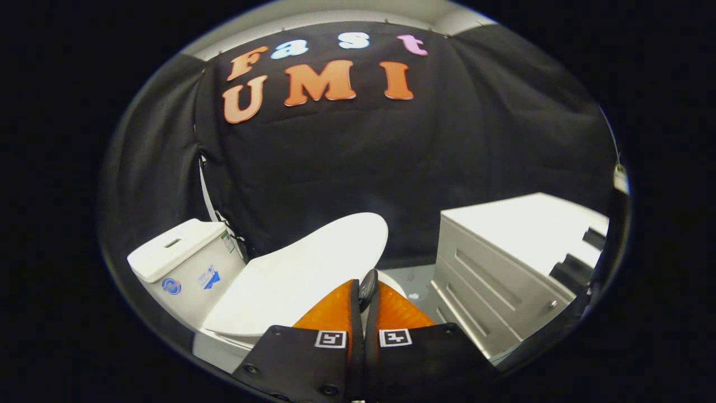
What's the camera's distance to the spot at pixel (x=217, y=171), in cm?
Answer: 94.9 cm
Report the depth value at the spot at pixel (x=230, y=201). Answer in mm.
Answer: 1012 mm
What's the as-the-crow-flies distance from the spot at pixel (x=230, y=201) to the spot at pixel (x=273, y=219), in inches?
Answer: 15.5 in
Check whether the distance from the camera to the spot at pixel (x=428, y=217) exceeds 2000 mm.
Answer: no
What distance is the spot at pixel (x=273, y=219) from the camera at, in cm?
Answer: 103.0 cm
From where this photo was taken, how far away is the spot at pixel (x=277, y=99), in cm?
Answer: 76.2 cm
